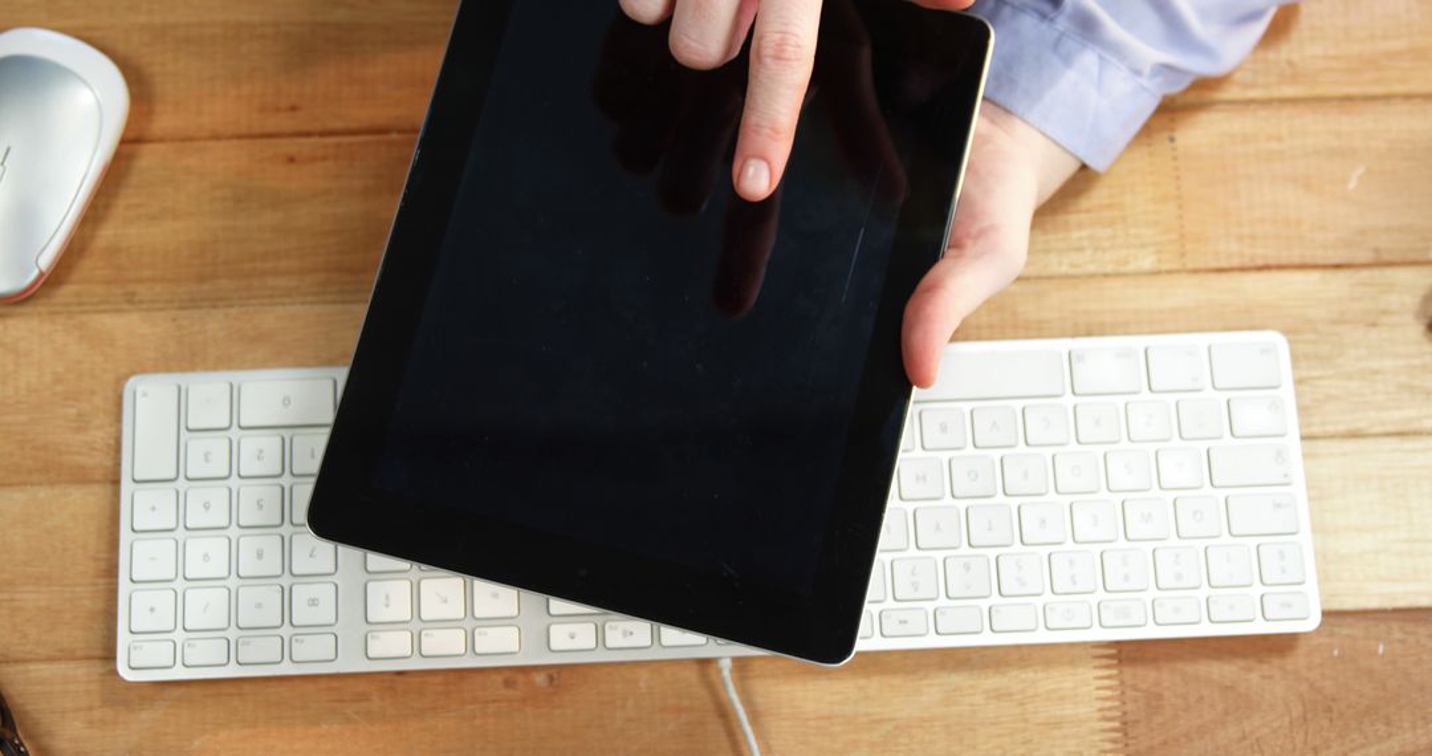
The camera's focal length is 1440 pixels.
Input: What's the distance from my viewpoint to the white keyboard?
(A) 19.3 cm
(B) 52.7 cm
(C) 86.9 cm
(D) 31.9 cm
Output: B
Input: what depth is the keyboard key near (x=997, y=376) at
(A) 102.4 cm
(B) 53.3 cm
(C) 196.7 cm
(D) 377.8 cm
Output: B
Input: Measure how far the keyboard key near (x=997, y=376) and the white keyboard near (x=959, y=539) are from each other.
(A) 10.3 cm
(B) 6.2 cm
(C) 17.1 cm
(D) 3.7 cm
Output: B
Input: farther from camera: the point at (x=638, y=120) or the point at (x=90, y=372)?
(A) the point at (x=90, y=372)
(B) the point at (x=638, y=120)
Output: A
Input: What's the range from the camera to the point at (x=428, y=344)?
(A) 46.7 cm
(B) 15.1 cm
(C) 26.6 cm
Output: A
Input: What's the distance to the point at (x=235, y=418) from the camera position?
(A) 114.9 cm
(B) 24.5 cm
(C) 11.3 cm
(D) 53.1 cm
Output: D
Input: Measure the point at (x=90, y=372) to the point at (x=428, y=344), straight line.
(A) 16.8 cm
(B) 24.0 cm
Output: A
